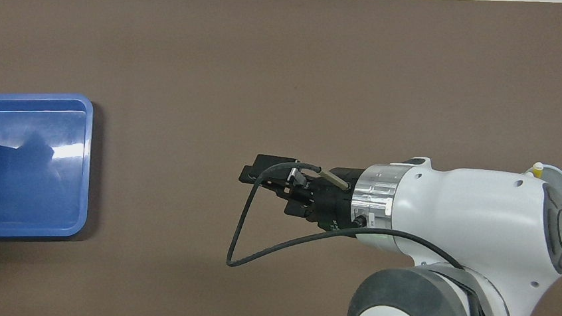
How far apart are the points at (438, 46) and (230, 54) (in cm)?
42.4
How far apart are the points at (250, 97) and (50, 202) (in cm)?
42.7
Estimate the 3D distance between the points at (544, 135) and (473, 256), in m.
0.639
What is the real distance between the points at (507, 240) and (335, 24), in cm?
68.2
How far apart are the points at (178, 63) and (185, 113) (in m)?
0.106
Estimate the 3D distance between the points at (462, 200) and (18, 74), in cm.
88.8
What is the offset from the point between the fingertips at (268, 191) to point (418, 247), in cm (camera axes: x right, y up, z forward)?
14.8, -4.3, -18.5
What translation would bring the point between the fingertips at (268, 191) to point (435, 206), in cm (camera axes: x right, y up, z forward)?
15.7, -0.4, -20.8
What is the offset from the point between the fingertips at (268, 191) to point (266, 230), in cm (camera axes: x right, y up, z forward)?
-1.8, -8.5, 26.1
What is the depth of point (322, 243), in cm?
86.1
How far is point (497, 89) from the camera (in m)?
0.911
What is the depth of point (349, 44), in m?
0.927
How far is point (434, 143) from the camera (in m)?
0.894
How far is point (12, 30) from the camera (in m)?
0.922
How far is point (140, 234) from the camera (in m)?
0.859
